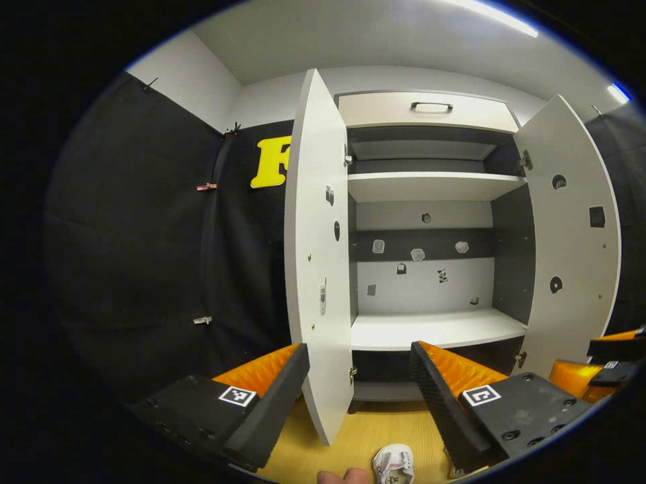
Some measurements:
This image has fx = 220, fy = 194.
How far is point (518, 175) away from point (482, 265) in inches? 15.0
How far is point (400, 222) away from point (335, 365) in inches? 21.6
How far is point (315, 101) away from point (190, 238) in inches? 34.1
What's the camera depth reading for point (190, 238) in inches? 34.0
